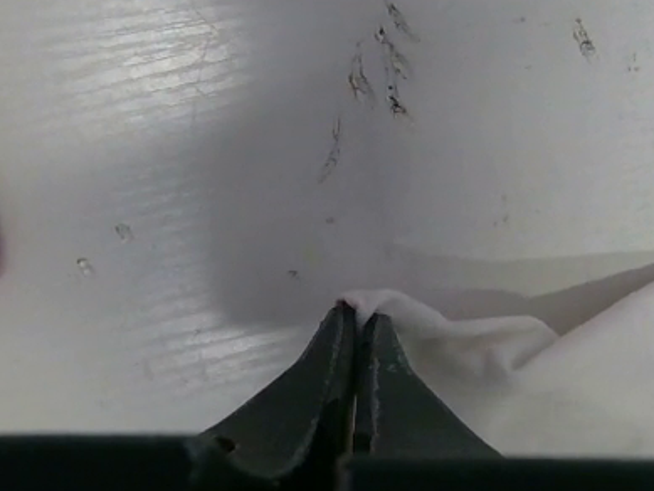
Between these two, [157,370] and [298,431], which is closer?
[298,431]

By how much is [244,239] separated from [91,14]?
0.192 ft

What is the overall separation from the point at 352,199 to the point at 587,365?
0.269 feet

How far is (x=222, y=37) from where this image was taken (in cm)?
14.6

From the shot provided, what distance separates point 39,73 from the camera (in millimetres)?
146

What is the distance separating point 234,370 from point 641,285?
0.367ft

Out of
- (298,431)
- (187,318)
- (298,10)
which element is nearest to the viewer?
(298,431)

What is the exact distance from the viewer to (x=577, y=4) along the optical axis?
147 millimetres

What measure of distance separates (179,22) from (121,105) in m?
0.02

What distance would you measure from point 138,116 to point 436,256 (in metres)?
0.08

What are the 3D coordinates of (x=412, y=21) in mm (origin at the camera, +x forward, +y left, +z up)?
(147, -19, 50)

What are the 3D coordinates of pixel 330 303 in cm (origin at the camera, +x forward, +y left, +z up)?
(16.8, -0.1, -1.5)

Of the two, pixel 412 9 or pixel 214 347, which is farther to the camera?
pixel 214 347

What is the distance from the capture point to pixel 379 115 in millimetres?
153

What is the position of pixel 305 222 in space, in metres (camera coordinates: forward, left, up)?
(0.161, 0.005, 0.005)

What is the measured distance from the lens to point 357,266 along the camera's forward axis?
0.17m

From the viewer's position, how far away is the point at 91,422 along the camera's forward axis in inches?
6.90

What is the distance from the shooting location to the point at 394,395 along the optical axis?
0.308 ft

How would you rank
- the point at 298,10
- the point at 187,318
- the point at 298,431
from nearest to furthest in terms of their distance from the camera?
the point at 298,431 → the point at 298,10 → the point at 187,318

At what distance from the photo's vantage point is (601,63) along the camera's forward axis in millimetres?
152

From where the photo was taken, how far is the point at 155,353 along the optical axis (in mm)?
170

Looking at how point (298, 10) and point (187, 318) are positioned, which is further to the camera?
point (187, 318)

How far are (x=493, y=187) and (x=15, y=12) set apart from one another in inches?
4.42
